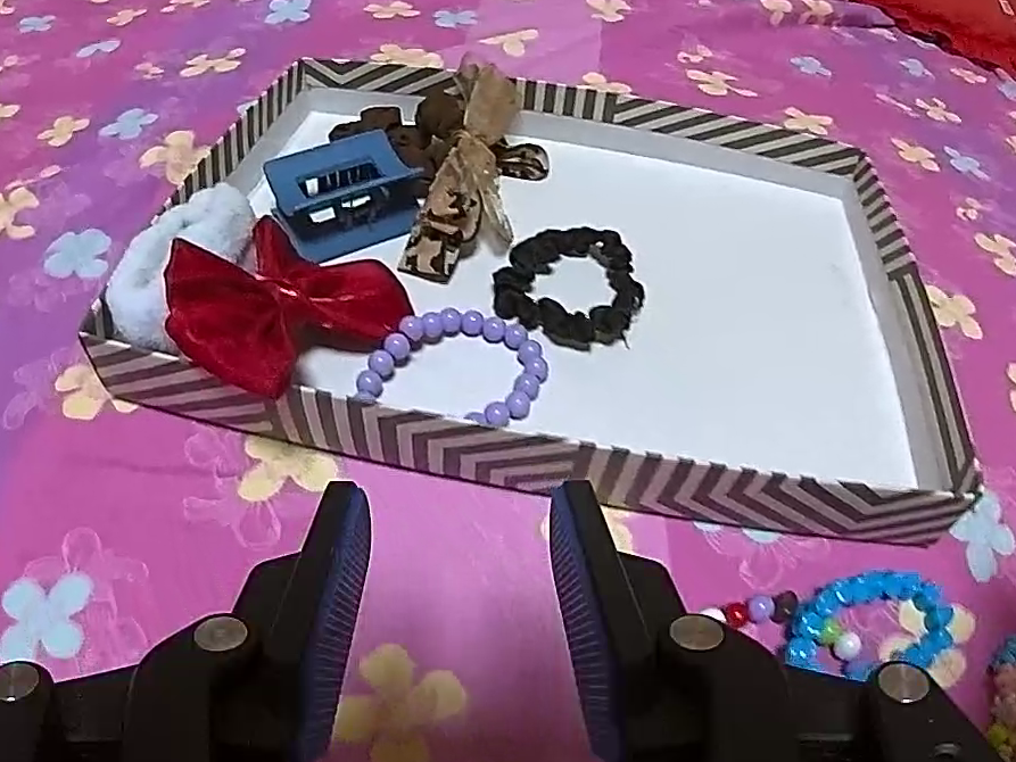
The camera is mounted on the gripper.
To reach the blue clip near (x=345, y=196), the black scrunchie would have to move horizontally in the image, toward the left.
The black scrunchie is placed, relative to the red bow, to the right in this shot.
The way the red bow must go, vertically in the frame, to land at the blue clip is up.
